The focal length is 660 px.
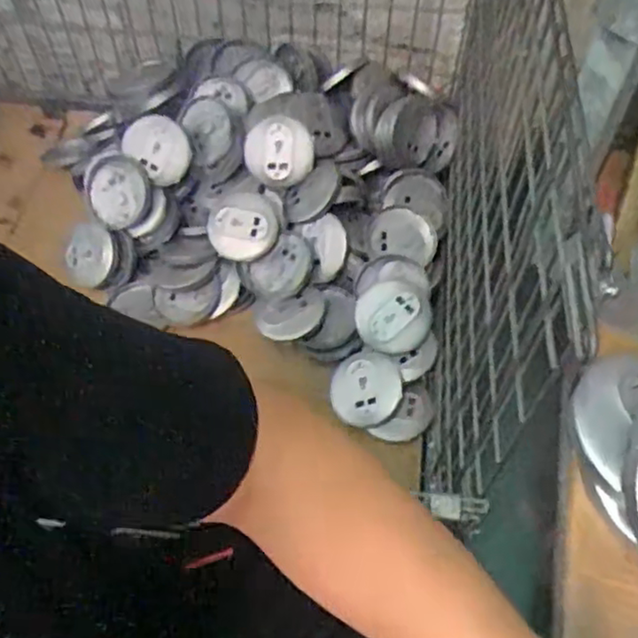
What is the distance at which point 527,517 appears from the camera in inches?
28.08

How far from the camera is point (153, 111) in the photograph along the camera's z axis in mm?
1169

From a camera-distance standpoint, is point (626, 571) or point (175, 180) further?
point (175, 180)

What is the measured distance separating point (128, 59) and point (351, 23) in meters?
0.45

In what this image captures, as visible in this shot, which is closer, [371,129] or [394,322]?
[394,322]

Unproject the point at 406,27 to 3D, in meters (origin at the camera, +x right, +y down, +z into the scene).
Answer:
(0.170, -0.570, 1.293)

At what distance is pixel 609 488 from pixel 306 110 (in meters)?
0.86

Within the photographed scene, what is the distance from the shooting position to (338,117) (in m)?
1.24

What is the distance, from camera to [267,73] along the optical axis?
3.928 feet

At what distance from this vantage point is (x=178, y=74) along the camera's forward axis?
4.276 feet

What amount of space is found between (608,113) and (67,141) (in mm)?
1082

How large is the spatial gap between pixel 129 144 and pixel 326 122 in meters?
0.35

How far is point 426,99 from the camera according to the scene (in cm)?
128.0

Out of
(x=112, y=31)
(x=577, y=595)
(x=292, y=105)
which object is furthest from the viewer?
(x=112, y=31)

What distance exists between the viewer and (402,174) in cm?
126.3

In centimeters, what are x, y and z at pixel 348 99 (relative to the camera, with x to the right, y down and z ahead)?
(5.6, -41.5, 125.4)

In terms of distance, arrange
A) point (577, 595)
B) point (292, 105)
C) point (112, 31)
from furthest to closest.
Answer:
point (112, 31) → point (292, 105) → point (577, 595)

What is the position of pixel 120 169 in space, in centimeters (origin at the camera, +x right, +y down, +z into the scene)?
(-34.7, -26.2, 116.1)

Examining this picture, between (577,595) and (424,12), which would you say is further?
(424,12)

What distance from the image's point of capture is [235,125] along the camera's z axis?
1185mm

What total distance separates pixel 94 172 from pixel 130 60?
282 millimetres

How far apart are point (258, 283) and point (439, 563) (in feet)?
2.89

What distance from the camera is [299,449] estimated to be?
0.36 m
